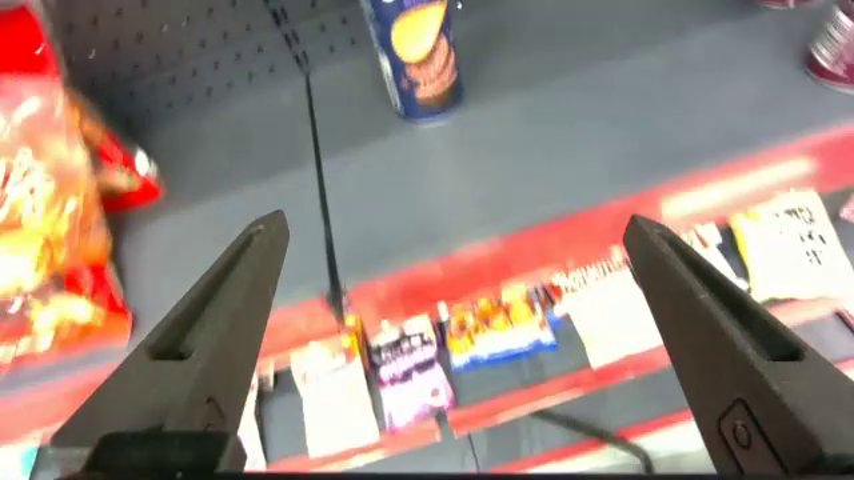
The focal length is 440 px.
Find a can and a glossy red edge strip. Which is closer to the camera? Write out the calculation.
Can: pixel (407, 22), depth ≈ 32.2 cm
Glossy red edge strip: pixel (638, 431), depth ≈ 96.1 cm
Comparison: 32.2 < 96.1
Answer: can
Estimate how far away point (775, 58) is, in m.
0.350
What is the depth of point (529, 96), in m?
0.388
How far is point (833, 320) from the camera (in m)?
0.971
